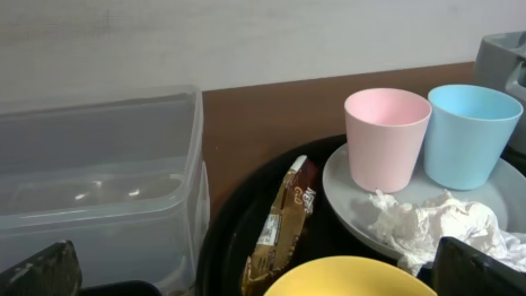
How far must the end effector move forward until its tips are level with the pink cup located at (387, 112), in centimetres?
roughly 25.7cm
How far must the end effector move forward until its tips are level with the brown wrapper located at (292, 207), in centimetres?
roughly 19.3cm
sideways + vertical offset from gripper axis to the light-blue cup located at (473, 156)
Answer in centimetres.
right by 18.8cm, then down by 9.0cm
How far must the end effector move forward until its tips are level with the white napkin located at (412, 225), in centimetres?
roughly 14.0cm
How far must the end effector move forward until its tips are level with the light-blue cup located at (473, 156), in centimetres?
roughly 20.7cm
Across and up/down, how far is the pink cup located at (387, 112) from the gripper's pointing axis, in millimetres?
right by 124mm, then down by 70mm
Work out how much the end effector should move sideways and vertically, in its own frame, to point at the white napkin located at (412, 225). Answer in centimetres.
right by 11.2cm, then down by 10.9cm
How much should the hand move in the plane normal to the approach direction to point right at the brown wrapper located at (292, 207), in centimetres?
right by 2.9cm, then down by 13.4cm
